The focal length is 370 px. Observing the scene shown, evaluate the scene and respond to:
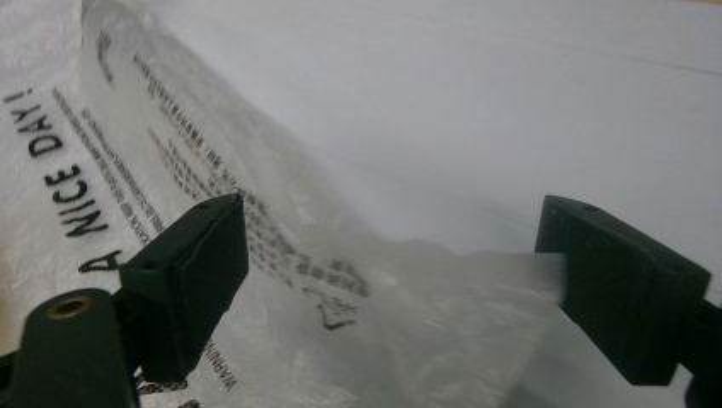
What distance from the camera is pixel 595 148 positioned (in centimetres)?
13.7

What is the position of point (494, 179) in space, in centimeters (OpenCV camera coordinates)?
(4.8, -0.9, 13.2)

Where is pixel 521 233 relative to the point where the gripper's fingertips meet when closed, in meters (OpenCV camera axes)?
(0.045, 0.003, 0.010)

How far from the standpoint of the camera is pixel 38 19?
22.3 cm

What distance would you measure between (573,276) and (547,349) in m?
0.022

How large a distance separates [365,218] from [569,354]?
7.2 cm

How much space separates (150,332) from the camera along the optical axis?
66 mm

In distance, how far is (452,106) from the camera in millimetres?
151

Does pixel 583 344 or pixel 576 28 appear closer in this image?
pixel 583 344

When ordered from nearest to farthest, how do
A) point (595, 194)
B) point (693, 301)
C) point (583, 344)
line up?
point (693, 301) < point (583, 344) < point (595, 194)

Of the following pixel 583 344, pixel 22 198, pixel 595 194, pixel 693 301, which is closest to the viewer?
pixel 693 301

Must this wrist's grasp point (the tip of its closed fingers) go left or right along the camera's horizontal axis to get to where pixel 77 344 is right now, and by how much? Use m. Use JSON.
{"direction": "left", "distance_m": 0.049}

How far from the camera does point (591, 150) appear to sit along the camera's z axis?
0.450ft

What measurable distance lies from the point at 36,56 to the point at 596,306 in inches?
11.18

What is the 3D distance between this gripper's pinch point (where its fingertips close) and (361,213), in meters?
0.020

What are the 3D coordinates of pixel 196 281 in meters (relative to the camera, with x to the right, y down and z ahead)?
(-0.032, 0.015, 0.072)

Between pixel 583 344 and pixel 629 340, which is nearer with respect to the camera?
pixel 629 340

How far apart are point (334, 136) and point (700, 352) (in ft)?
0.402

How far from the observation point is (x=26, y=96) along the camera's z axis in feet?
0.622

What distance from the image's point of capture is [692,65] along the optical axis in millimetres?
154

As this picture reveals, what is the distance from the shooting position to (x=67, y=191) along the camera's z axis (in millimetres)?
157

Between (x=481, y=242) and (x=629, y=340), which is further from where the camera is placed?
(x=481, y=242)

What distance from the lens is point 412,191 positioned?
13.4 cm

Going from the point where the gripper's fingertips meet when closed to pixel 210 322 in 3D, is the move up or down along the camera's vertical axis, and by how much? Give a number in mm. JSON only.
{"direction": "down", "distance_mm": 18}

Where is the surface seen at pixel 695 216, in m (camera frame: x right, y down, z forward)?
(0.111, 0.004, 0.121)

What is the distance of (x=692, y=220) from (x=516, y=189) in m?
0.056
